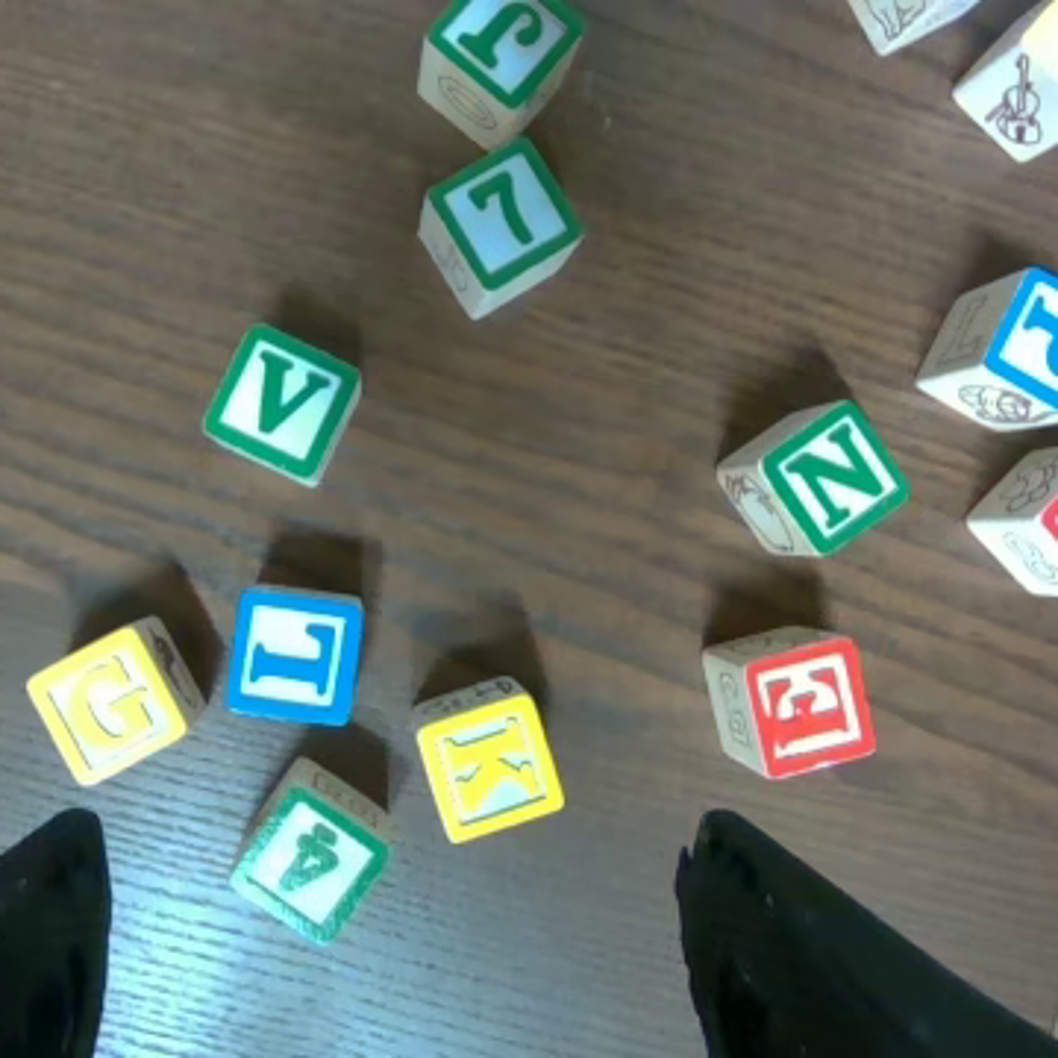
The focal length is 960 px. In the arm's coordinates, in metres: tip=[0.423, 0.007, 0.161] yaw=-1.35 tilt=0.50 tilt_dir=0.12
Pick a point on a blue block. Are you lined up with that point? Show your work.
Blue block: pixel (295, 665)
Spot straight below the gripper: (353, 692)
Gap right in the image ≈ -0.014 m
Gap up in the image ≈ 0.006 m
Image right, in the arm's axes = (cos(yaw), sin(yaw)) = (cos(-1.35), sin(-1.35)) = (0.219, -0.976)
Image up, in the arm's axes = (-sin(yaw), cos(yaw)) = (0.976, 0.219)
Move = gap right * image right + gap up * image up = -0.014 * (0.219, -0.976) + 0.006 * (0.976, 0.219) = (0.003, 0.015) m
New position = tip + move = (0.423, 0.007) + (0.003, 0.015) = (0.426, 0.022) m
Length of the move = sqrt(0.003^2 + 0.015^2) = 0.015 m
Lined up (within 0.02 m)? 0.015 < 0.02, so yes
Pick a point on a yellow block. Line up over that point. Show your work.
Yellow block: pixel (483, 745)
Spot straight below the gripper: (353, 692)
Gap right in the image ≈ 0.032 m
Gap up in the image ≈ -0.012 m
Image right, in the arm's axes = (cos(yaw), sin(yaw)) = (cos(-1.35), sin(-1.35)) = (0.219, -0.976)
Image up, in the arm's axes = (-sin(yaw), cos(yaw)) = (0.976, 0.219)
Move = gap right * image right + gap up * image up = 0.032 * (0.219, -0.976) + (-0.012) * (0.976, 0.219) = (-0.005, -0.034) m
New position = tip + move = (0.423, 0.007) + (-0.005, -0.034) = (0.418, -0.027) m
Length of the move = sqrt((-0.005)^2 + (-0.034)^2) = 0.034 m
Lined up to begin with (within 0.02 m)? 0.034 >= 0.02, so no
